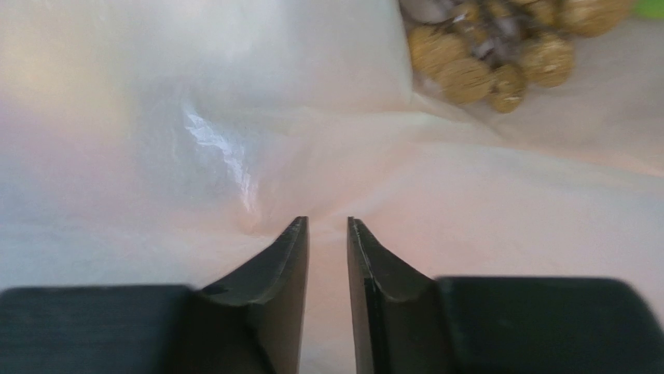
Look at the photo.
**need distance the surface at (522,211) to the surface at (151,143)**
25.9 cm

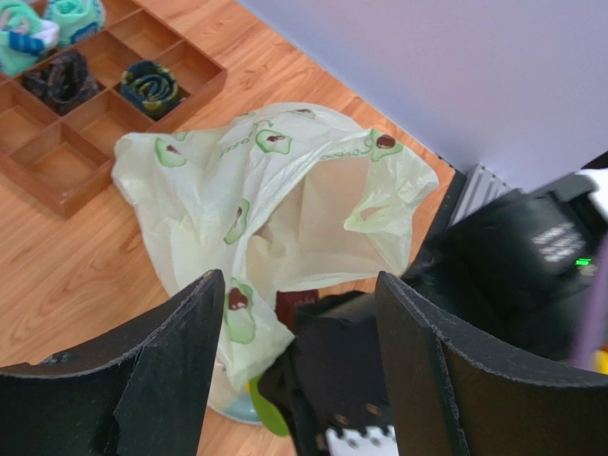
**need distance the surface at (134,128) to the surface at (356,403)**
52.2 cm

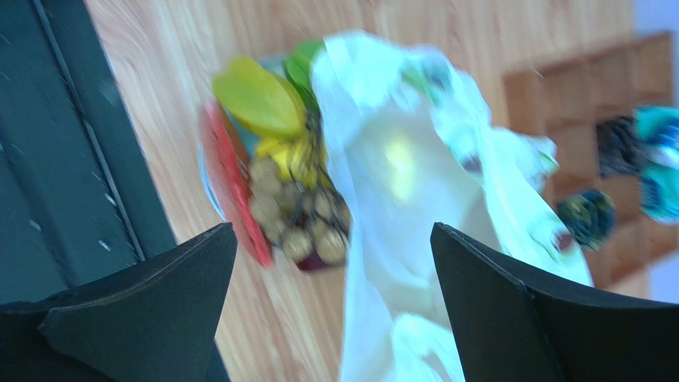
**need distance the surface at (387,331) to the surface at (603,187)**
43.0 cm

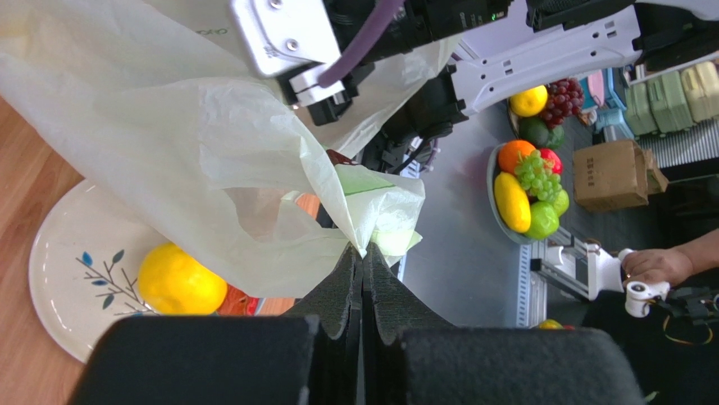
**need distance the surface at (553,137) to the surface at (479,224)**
30.8 cm

